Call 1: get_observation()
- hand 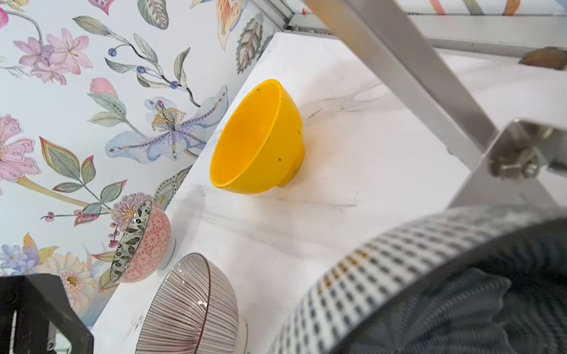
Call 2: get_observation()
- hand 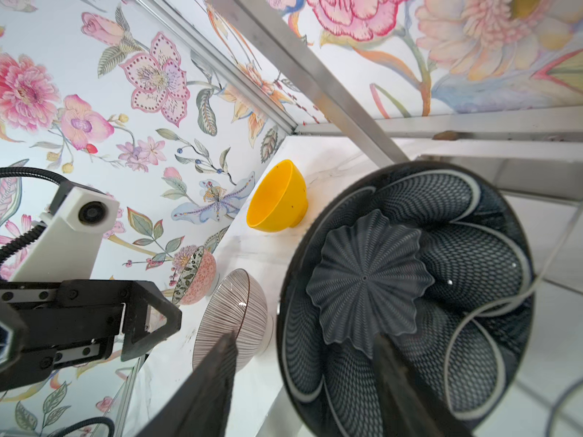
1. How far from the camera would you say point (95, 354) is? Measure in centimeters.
23.4 centimetres
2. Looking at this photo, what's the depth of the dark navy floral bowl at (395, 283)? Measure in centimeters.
13.9 centimetres
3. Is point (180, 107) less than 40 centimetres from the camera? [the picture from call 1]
no
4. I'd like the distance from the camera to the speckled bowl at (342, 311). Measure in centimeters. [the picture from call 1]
5.2 centimetres
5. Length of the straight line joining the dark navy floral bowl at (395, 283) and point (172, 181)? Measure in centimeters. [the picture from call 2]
62.8 centimetres
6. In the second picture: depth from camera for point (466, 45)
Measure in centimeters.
19.4 centimetres
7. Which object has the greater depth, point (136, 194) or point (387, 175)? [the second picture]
point (136, 194)
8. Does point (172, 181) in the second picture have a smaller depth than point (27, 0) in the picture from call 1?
no
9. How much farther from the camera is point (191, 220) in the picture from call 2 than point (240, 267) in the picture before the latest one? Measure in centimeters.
34.3 centimetres
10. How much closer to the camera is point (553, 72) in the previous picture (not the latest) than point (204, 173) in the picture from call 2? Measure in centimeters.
47.4 centimetres
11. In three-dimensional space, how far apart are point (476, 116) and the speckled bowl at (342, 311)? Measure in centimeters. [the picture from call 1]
8.6 centimetres
